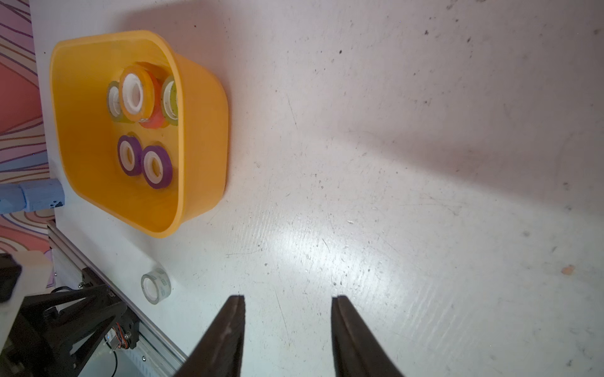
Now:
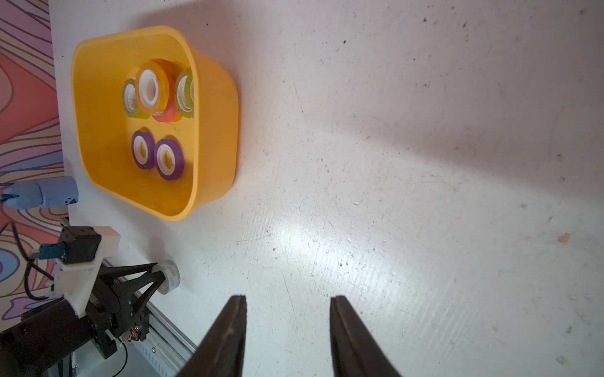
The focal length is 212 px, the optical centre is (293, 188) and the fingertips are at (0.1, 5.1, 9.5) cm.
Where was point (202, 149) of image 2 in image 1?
[187, 161]
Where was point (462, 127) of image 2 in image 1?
[464, 149]
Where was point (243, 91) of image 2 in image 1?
[233, 99]
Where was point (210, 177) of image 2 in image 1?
[198, 191]
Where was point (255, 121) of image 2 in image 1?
[246, 131]
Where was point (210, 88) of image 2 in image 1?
[196, 99]
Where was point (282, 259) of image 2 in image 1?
[274, 275]
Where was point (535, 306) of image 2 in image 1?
[535, 337]
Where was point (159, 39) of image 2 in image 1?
[141, 43]
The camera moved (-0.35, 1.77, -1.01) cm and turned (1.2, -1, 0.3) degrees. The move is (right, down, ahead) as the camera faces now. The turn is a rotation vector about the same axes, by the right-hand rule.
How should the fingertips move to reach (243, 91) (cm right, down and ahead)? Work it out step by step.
Same point in image 1: (233, 99)
Lens distortion: small, but non-square pixels can throw off triangulation
Depth by eye: about 22.8 cm
Right of the camera: about -5.5 cm
Down from the camera: about -9.7 cm
From the fingertips = (right, down, depth) - fingertips = (-5.5, -9.7, 22.8) - (0.1, 5.1, 9.5) = (-5.6, -14.8, 13.3) cm
If I closed now, would that point be between the fingertips? no
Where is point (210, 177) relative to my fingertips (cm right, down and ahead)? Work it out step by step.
Same point in image 1: (198, 191)
Lens distortion: small
Corrected for the turn = (198, 191) rotated by (-1.2, 1, -0.3) degrees = (202, 196)
Shift in y = 196 - 177 = 19 px
Pixels from centre = 196 - 188 = 8 px
Depth = (focal length * move down - pixels from centre * move ahead) / shift = (212 * 1.77 - 8 * (-1.01)) / 19 = (375.24 - (-8.08)) / 19 = 383.32 / 19 = 20.2 cm
Right of the camera = (x - centre x) * depth / focal length = (210 - 293) * 20.2 / 212 = -7.9 cm
Down from the camera = (y - centre y) * depth / focal length = (177 - 188) * 20.2 / 212 = -1.0 cm
From the fingertips = (right, down, depth) - fingertips = (-7.9, -1.0, 20.2) - (0.1, 5.1, 9.5) = (-8.0, -6.1, 10.7) cm
If I closed now, would that point be between the fingertips? no
